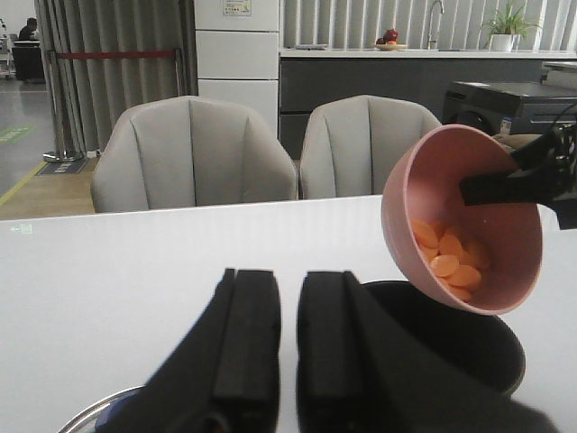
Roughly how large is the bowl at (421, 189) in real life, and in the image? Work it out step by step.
Real size ≈ 12.3 cm
Edge pixels: (419, 139), (503, 312)
Apparent size = √((503 - 419)² + (312 - 139)²) = 192 px
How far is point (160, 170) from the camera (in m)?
1.089
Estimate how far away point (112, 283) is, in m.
0.619
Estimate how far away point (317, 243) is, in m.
0.745
